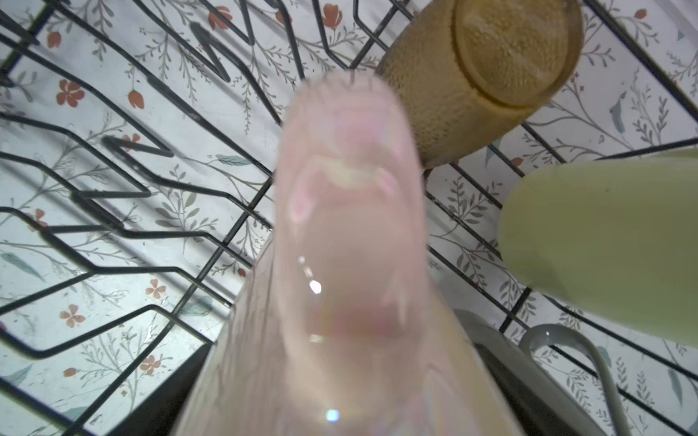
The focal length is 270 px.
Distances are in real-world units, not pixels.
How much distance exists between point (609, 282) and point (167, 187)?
247 mm

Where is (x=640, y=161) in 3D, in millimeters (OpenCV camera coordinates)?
(136, -25, 125)

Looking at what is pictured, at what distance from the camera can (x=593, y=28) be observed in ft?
0.679

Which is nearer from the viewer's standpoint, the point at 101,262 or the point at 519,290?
the point at 101,262

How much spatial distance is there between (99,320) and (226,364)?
0.180 m

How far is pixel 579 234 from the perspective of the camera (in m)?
0.130

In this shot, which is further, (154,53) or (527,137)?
(527,137)

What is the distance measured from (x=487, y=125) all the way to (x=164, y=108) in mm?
191

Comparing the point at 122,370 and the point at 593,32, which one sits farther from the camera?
the point at 593,32

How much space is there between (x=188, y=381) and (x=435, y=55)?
0.126 metres

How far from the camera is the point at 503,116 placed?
0.097 metres

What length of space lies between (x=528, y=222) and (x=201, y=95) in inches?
8.63

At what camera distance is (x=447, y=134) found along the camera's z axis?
0.116 metres

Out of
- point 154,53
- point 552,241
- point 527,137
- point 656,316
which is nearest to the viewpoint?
point 656,316

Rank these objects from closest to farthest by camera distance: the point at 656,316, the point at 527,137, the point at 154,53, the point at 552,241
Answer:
the point at 656,316, the point at 552,241, the point at 154,53, the point at 527,137

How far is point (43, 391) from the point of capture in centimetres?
17.7

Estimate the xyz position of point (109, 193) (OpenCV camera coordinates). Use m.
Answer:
(-0.158, -0.015, 0.171)

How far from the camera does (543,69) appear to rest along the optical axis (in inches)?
3.64

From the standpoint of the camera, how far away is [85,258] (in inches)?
6.80

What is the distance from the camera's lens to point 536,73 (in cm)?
9.3

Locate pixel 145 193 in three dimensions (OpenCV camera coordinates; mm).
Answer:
(-136, -15, 174)

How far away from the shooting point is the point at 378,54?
0.610ft

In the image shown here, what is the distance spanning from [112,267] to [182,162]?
8.1 cm
